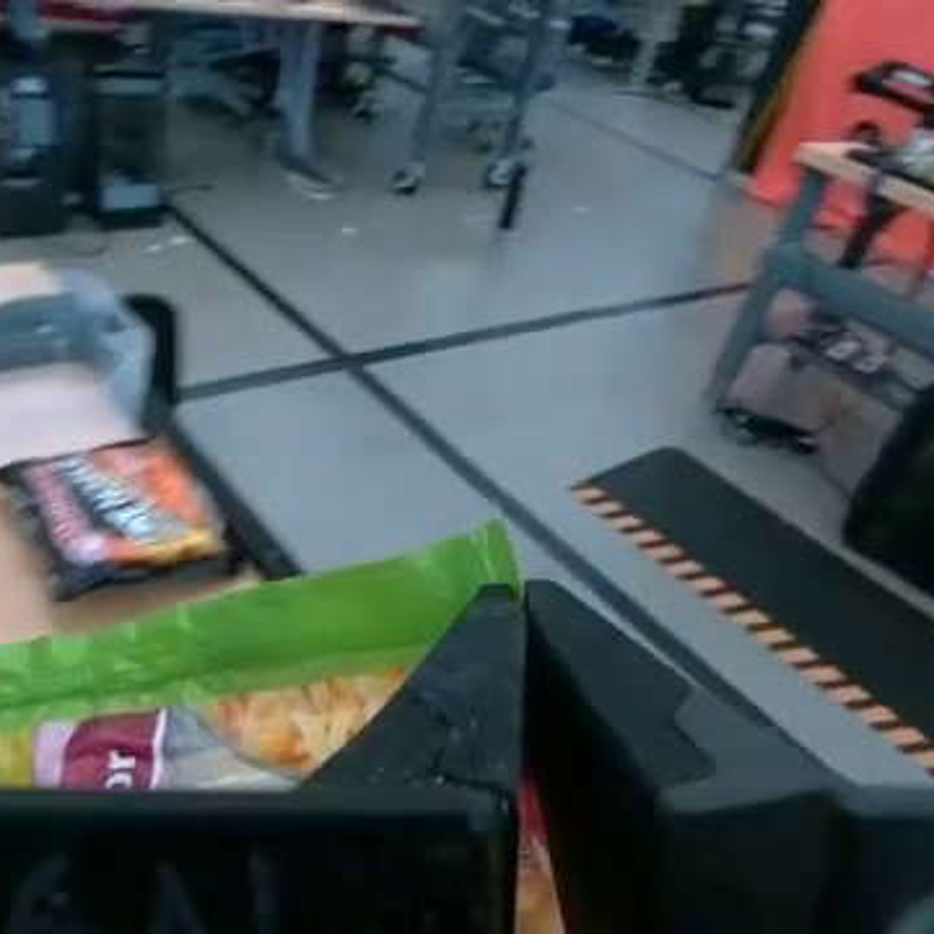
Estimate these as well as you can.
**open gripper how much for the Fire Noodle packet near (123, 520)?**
11.1 centimeters

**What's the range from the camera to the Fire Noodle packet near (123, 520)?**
52.3 centimeters

